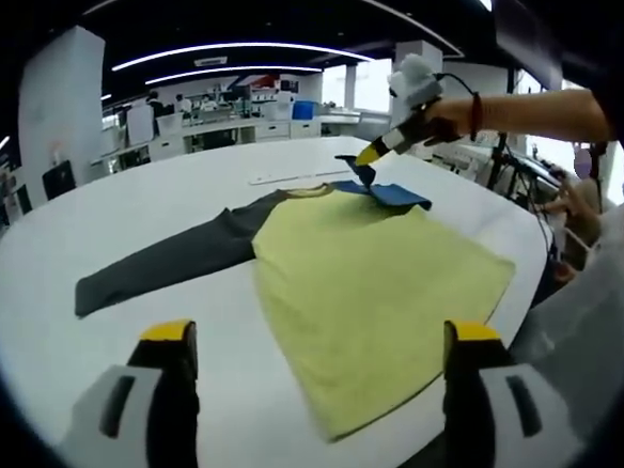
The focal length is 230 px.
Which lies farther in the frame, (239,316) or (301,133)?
(301,133)

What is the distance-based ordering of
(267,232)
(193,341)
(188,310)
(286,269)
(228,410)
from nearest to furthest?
(193,341) < (228,410) < (188,310) < (286,269) < (267,232)

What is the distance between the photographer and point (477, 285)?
24.7cm

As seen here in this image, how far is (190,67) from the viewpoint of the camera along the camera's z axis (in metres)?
4.431

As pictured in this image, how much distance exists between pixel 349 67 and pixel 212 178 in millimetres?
6921

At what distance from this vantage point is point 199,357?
0.170 m

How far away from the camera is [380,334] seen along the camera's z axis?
199 mm

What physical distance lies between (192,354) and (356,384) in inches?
5.49

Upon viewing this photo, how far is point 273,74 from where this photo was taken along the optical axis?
5.685 metres

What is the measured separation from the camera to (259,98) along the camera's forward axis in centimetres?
534.5

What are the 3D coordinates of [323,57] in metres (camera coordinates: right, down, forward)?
(0.306, -5.371, 5.302)

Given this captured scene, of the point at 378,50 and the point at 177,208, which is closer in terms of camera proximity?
the point at 177,208

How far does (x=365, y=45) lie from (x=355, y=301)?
20.049ft

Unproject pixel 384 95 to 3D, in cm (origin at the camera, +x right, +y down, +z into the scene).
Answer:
(182.9, -353.4, 476.5)

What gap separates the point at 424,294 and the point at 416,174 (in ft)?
1.781

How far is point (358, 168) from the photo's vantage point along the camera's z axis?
0.354m

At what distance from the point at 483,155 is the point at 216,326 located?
7.983ft

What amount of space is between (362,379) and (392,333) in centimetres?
6.0

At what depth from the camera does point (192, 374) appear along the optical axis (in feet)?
0.232

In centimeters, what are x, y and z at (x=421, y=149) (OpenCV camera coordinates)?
(224.7, -174.2, 401.0)

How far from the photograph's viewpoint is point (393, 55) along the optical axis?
13.338 ft

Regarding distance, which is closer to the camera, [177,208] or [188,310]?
[188,310]

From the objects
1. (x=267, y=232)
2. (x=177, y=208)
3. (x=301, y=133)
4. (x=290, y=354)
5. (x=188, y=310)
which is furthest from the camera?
(x=301, y=133)
